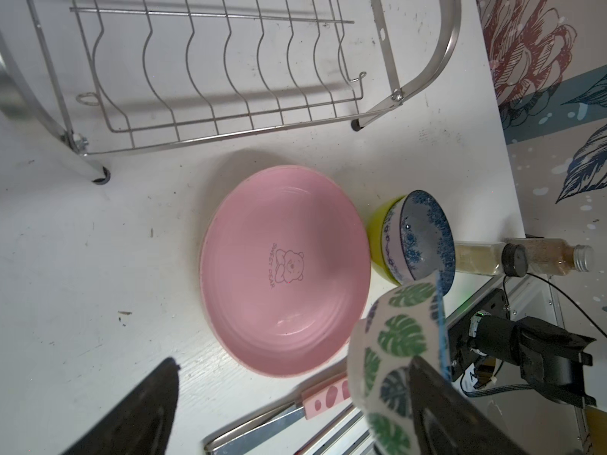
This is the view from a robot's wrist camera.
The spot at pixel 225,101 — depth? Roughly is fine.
27 cm
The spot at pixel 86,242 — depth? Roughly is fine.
22 cm
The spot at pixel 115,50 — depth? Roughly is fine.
23 cm
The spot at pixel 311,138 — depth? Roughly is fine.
33 cm
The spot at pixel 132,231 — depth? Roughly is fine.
23 cm
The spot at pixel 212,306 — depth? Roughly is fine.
22 cm
